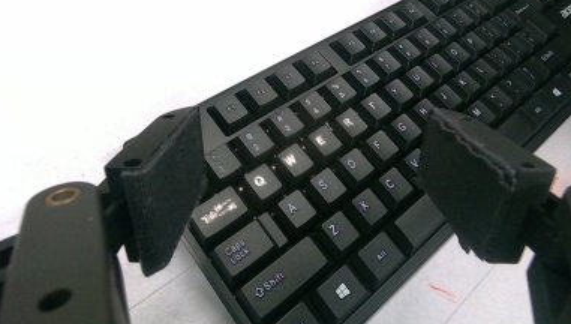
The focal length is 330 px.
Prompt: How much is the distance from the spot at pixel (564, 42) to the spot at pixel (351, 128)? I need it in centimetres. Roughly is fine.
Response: ~18cm

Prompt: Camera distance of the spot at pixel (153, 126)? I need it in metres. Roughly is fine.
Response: ~0.09m

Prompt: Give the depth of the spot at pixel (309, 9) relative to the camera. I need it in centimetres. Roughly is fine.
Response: ~23cm

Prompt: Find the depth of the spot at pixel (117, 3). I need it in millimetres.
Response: ~213mm

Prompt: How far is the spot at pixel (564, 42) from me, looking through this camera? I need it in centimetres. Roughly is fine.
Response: ~22cm

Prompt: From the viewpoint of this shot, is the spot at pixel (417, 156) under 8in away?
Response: yep

